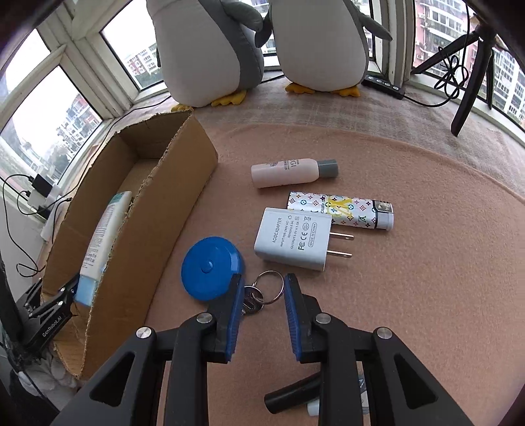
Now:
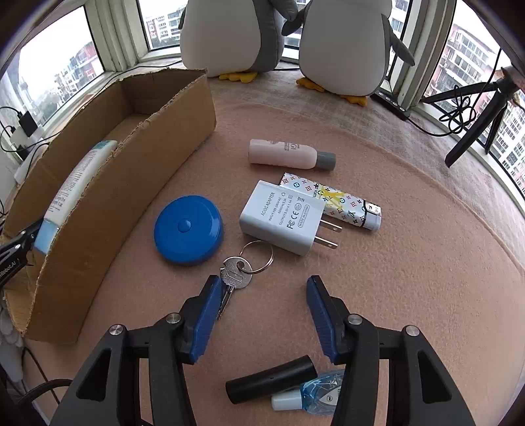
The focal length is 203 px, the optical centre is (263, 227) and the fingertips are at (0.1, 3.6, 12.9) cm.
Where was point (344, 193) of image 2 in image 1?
[352, 198]
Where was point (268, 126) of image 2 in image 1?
[267, 145]
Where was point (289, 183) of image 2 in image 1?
[296, 203]
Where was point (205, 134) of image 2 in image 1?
[210, 168]
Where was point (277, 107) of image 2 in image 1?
[272, 123]
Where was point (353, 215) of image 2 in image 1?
[364, 219]
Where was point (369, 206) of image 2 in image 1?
[380, 206]
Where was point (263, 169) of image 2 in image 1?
[271, 191]
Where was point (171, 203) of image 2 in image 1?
[191, 248]
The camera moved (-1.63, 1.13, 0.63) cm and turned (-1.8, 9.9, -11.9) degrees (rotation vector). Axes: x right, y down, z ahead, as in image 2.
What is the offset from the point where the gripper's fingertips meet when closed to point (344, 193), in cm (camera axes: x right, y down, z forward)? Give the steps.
In image 1: (352, 198)
Lens distortion: small
Without the rotation = (352, 198) rotated by (1.8, -9.9, 11.9) degrees = (318, 208)
Shift in x = 318 - 344 = -26 px
Pixels from centre = 318 - 263 = 55 px
Depth = (focal length * move right - pixels from centre * move ahead) / shift = (203 * (-1.63) - 55 * 0.63) / (-26) = (-330.89 - 34.65) / (-26) = -365.54 / (-26) = 14.1 cm
Right of the camera: about 6.0 cm
Down from the camera: about -2.5 cm
Offset = (right, down, depth) - fingertips = (6.0, -2.5, 14.1) - (0.1, 3.6, 12.9) = (5.9, -6.1, 1.2) cm
Between the fingers? no
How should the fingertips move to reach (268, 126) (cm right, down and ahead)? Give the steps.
In image 1: (267, 145)
Lens distortion: small
Without the rotation = (267, 145) rotated by (1.8, -9.9, 11.9) degrees = (250, 136)
Shift in x = 250 - 268 = -18 px
Pixels from centre = 250 - 263 = -13 px
Depth = (focal length * move right - pixels from centre * move ahead) / shift = (203 * (-1.63) - (-13) * 0.63) / (-18) = (-330.89 - (-8.19)) / (-18) = -322.7 / (-18) = 17.9 cm
Right of the camera: about 0.4 cm
Down from the camera: about -9.8 cm
Offset = (right, down, depth) - fingertips = (0.4, -9.8, 17.9) - (0.1, 3.6, 12.9) = (0.3, -13.4, 5.0) cm
Between the fingers? no
